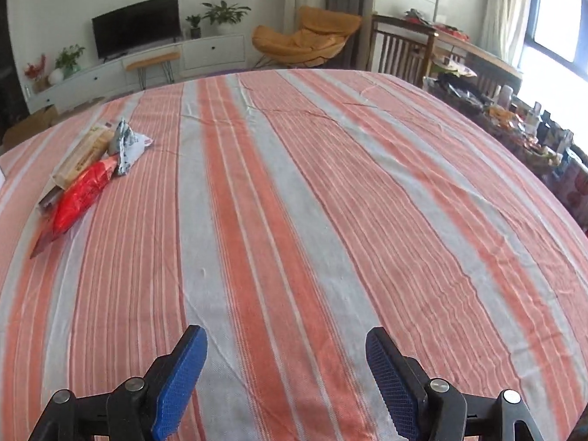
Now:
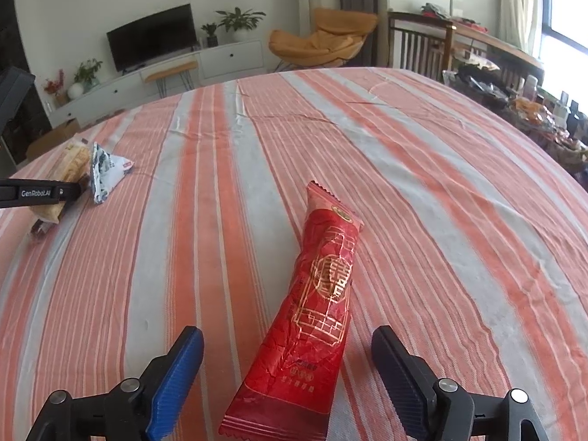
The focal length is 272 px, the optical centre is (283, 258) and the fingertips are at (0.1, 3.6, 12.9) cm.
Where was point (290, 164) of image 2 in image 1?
[304, 151]
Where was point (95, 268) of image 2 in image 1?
[135, 229]
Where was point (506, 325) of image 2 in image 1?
[480, 274]
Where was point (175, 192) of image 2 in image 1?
[205, 168]
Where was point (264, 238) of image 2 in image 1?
[297, 208]
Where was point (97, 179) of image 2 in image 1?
[122, 152]
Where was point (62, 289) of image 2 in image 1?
[97, 250]
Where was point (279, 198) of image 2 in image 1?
[301, 177]
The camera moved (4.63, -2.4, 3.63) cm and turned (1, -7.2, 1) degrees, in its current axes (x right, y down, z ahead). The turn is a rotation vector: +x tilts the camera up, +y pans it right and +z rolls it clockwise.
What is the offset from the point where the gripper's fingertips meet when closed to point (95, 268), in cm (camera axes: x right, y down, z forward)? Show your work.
Match in image 1: (135, 229)
Lens distortion: too large to triangulate
Depth by eye ≈ 16.3 cm
Right of the camera ≈ -13.6 cm
Down from the camera ≈ 0.8 cm
From the fingertips = (right, down, depth) - fingertips = (-13.6, 0.8, 16.3) - (0.1, 3.6, 12.9) = (-13.7, -2.8, 3.4) cm
Would closing now pinch that exact spot? no
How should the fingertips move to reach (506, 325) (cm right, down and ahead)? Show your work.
Match in image 1: (480, 274)
Lens distortion: too large to triangulate
Depth by eye ≈ 11.0 cm
Right of the camera ≈ 12.5 cm
Down from the camera ≈ 3.7 cm
From the fingertips = (right, down, depth) - fingertips = (12.5, 3.7, 11.0) - (0.1, 3.6, 12.9) = (12.4, 0.1, -1.9) cm
Would closing now pinch that exact spot? no
